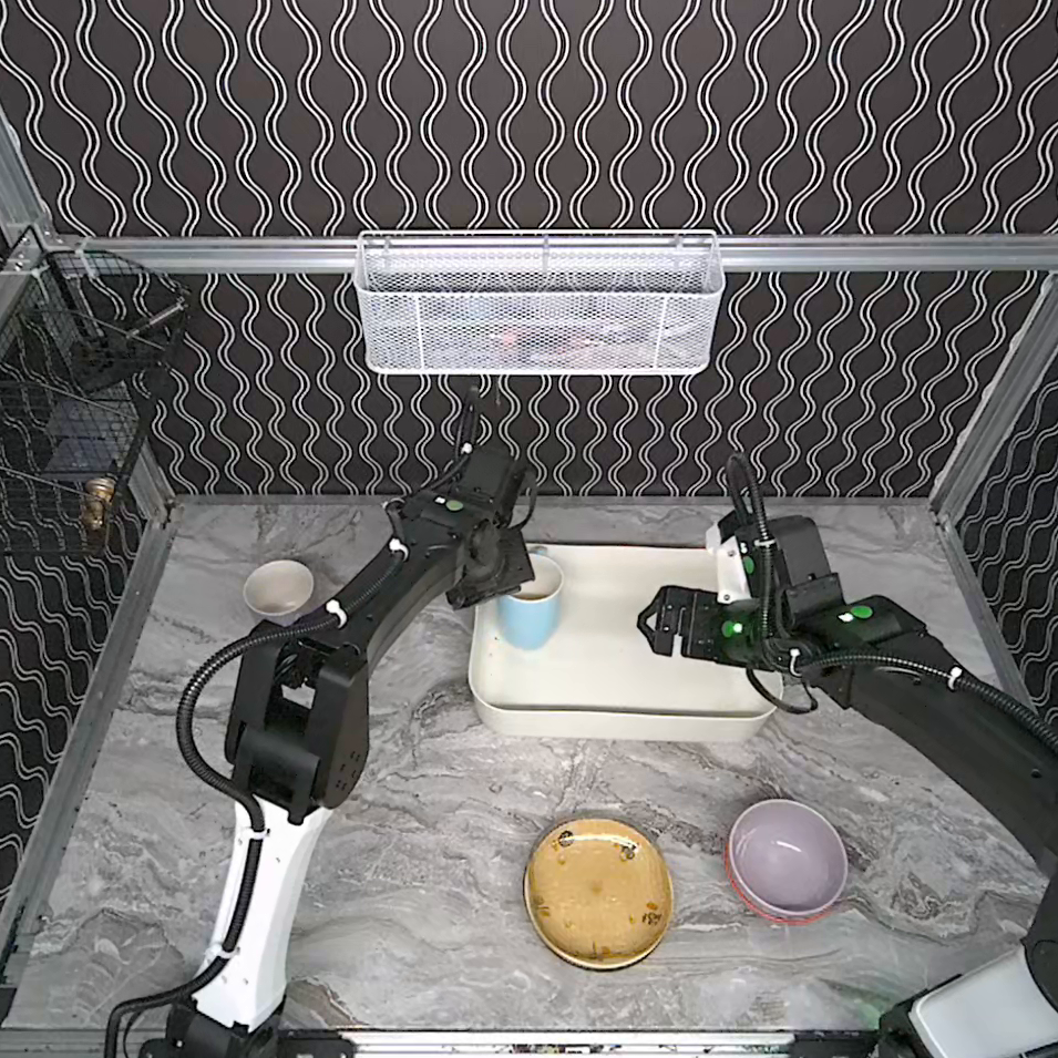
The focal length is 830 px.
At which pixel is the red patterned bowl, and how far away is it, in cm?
(750, 902), 80.3 cm
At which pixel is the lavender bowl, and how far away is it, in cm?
(787, 858), 85.7 cm
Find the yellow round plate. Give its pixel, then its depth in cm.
(599, 893), 84.7 cm
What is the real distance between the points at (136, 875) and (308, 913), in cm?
19.3
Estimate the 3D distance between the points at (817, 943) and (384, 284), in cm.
84.9
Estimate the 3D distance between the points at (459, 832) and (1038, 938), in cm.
56.8
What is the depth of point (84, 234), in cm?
94.7
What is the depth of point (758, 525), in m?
0.659
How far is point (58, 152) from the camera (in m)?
0.882
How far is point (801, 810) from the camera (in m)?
0.838
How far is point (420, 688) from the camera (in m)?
1.030
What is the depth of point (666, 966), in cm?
82.5
